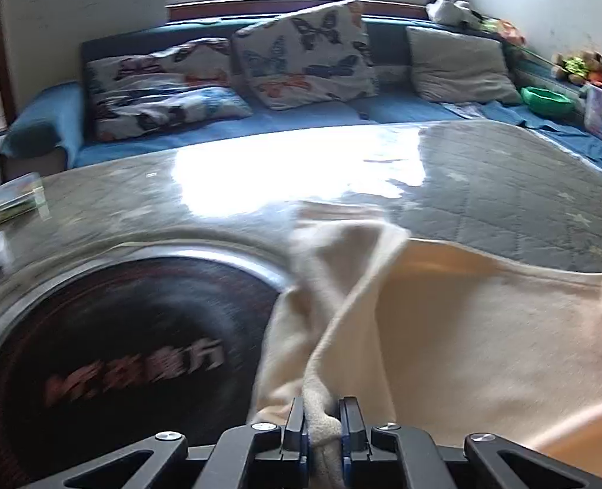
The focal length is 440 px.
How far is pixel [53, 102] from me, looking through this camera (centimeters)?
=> Roughly 125.4 cm.
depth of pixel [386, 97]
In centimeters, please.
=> Roughly 185.5 cm.
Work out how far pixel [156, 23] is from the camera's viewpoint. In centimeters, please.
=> Roughly 166.2 cm.
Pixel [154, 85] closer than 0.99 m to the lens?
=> No.
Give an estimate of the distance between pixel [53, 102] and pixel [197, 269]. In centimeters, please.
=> Roughly 132.0 cm.
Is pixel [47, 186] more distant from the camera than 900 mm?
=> No.
